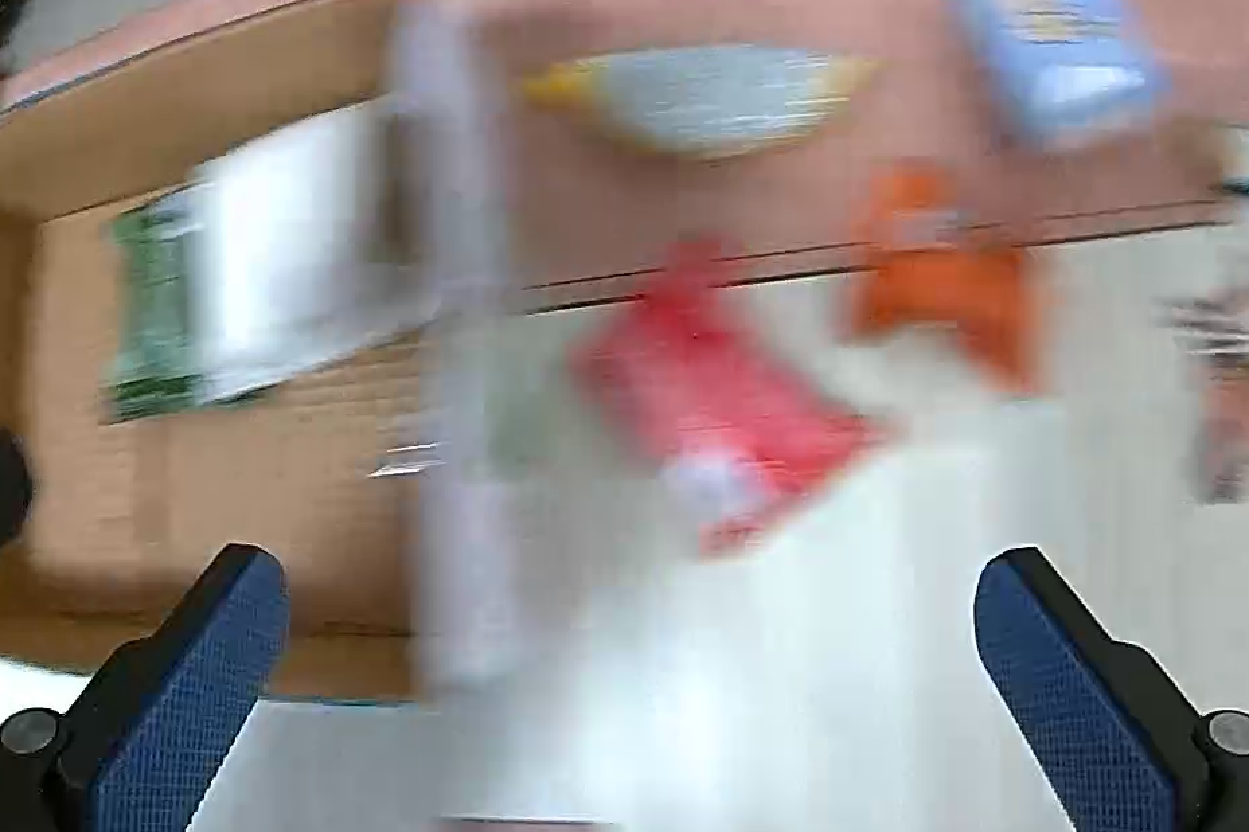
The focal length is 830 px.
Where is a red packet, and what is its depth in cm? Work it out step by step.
Location: (714, 398)
Edges: (625, 303), (805, 503)
Size in the image = sqrt((805 - 625)^2 + (503 - 303)^2) = 269 px
Actual size ≈ 11.0 cm
Distance = focal length * actual size / size in the image = 830 * 11.0 / 269 = 33.9 cm
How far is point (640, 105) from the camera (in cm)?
34.9
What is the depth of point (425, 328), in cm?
36.6
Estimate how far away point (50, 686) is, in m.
0.370
